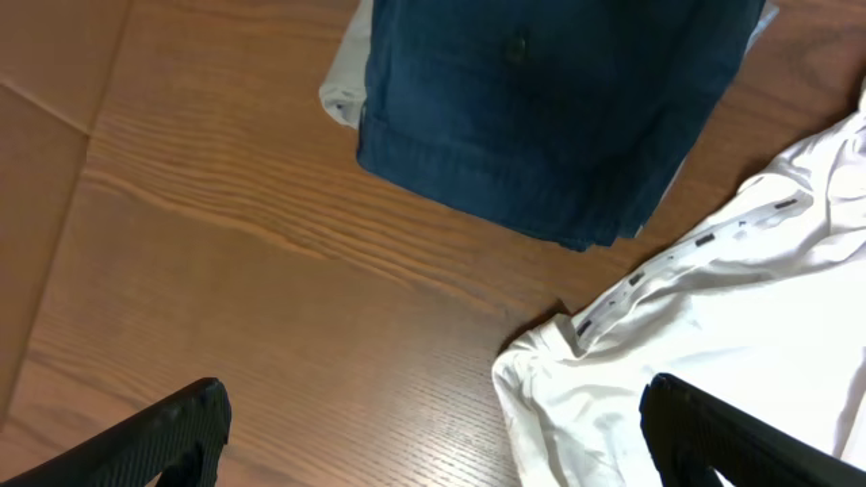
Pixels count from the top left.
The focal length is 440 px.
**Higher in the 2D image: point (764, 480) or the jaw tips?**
The jaw tips

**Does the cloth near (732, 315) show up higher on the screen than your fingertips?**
Yes

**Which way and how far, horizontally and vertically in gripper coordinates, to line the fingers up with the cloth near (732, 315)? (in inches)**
8.3 in to the right and 4.3 in down

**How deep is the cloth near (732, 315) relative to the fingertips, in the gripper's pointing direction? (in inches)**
Approx. 7.3 in

